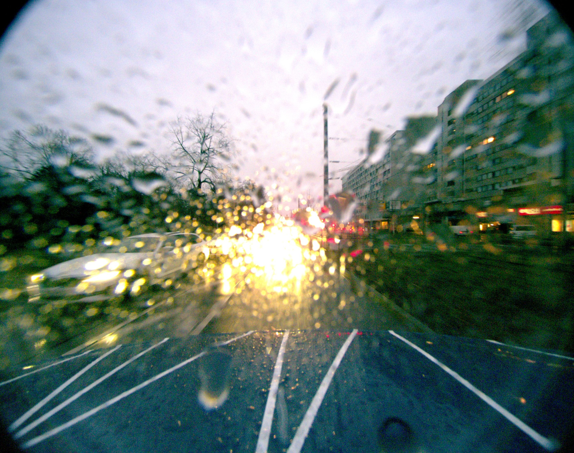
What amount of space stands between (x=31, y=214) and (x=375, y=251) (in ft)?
113

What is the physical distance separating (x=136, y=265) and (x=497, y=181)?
215ft

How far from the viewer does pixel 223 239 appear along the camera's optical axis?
35.3 ft

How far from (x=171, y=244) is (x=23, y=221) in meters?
24.5

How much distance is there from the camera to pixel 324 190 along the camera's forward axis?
12.8 m

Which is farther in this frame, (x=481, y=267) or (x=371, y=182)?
(x=371, y=182)

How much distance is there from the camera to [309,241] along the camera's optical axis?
74.8ft

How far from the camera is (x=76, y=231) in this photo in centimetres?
1997

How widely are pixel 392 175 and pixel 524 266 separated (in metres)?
38.0

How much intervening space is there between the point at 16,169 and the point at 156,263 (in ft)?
78.8

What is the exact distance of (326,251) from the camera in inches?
471

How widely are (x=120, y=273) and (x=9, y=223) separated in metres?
26.0

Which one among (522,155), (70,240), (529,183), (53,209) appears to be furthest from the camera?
(522,155)

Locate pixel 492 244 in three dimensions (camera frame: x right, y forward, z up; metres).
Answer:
(17.60, 17.35, -1.32)

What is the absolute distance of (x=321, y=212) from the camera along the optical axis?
43.3ft

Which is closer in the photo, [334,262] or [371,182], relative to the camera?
[334,262]

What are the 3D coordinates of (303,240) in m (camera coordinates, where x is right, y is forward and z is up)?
(1.81, 24.06, -1.46)

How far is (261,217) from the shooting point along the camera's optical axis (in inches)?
2360

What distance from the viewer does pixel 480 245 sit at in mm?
17343

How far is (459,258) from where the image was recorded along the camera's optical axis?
1051 centimetres

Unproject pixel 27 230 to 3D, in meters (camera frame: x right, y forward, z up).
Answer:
(-24.19, 18.67, -0.12)

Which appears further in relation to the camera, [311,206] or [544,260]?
[311,206]

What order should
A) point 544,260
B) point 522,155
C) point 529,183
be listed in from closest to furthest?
point 544,260, point 529,183, point 522,155
